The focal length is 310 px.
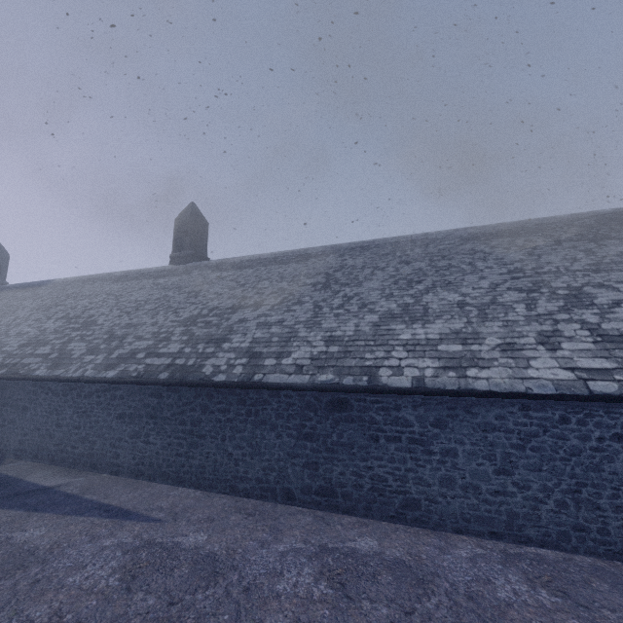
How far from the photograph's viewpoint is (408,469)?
6797mm

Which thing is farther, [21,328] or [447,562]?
[21,328]

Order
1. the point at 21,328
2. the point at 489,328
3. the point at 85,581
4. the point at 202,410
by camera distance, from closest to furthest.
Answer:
the point at 85,581
the point at 489,328
the point at 202,410
the point at 21,328

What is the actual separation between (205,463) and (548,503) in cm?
782

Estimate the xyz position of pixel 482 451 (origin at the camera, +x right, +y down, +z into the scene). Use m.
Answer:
(3.51, 2.87, 6.39)

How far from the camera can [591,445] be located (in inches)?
229

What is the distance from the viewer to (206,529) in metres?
6.46

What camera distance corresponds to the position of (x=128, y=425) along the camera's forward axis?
9570 mm

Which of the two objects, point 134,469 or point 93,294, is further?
point 93,294

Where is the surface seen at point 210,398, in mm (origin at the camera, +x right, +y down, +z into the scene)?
(-2828, 2445, 8742)

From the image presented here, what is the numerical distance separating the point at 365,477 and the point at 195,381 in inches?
202

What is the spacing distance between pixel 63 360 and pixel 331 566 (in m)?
11.7

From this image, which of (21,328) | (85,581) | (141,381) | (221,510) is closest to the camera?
(85,581)

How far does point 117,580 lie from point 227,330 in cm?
681

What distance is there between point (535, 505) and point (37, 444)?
1464 centimetres

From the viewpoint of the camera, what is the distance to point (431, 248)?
495 inches

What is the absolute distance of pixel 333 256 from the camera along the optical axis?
1447 centimetres

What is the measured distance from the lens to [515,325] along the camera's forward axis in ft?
25.4

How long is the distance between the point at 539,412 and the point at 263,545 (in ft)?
19.5

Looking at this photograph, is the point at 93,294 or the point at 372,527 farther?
the point at 93,294

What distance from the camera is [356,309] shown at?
9.96 m

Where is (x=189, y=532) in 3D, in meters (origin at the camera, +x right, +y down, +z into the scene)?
(-2.47, 4.49, 6.31)

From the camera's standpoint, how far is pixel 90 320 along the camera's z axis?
14414 millimetres
